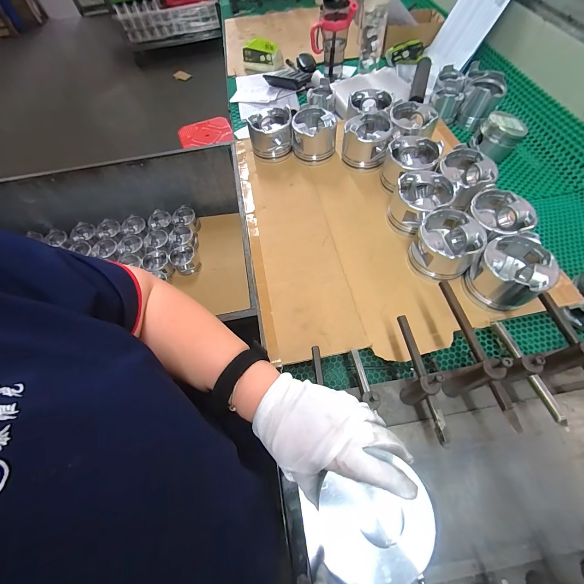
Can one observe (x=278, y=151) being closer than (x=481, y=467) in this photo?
No

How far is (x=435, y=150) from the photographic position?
586mm

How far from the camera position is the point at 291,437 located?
27.1 cm

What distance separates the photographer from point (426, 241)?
1.501 feet

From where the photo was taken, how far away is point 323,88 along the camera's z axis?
896 mm

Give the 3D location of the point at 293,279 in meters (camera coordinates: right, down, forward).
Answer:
(0.003, -0.023, 0.526)

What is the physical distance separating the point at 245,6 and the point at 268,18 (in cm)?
34.0

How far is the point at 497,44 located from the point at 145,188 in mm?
1427

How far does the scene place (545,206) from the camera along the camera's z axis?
2.389 ft

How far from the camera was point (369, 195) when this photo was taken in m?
0.629

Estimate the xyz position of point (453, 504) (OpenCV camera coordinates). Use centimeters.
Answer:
(18.7, 24.6, 32.0)

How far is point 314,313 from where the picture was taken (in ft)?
1.592

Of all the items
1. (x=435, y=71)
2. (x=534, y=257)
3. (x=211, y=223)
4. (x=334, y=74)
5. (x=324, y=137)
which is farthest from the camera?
(x=211, y=223)

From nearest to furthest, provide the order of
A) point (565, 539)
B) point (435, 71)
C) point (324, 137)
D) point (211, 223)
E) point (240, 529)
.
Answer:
point (240, 529)
point (565, 539)
point (324, 137)
point (435, 71)
point (211, 223)

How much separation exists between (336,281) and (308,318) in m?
0.093

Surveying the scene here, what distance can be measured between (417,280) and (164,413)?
460 millimetres

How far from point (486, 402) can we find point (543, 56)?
1.111 meters

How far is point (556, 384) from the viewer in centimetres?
39.8

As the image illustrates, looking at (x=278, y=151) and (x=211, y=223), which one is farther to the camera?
(x=211, y=223)

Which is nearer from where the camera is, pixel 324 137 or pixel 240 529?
pixel 240 529

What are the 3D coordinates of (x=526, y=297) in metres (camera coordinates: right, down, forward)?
(0.353, 0.009, 0.415)

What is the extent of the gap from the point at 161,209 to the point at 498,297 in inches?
53.25

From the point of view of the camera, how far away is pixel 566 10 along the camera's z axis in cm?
73.9
